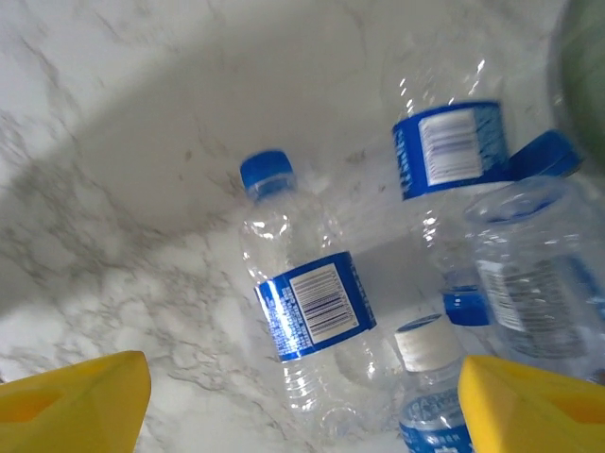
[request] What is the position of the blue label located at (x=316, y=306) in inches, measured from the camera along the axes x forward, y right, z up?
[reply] 7.1, 0.3, -1.5
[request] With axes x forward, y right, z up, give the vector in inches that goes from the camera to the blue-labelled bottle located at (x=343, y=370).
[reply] 7.7, 0.9, -2.9
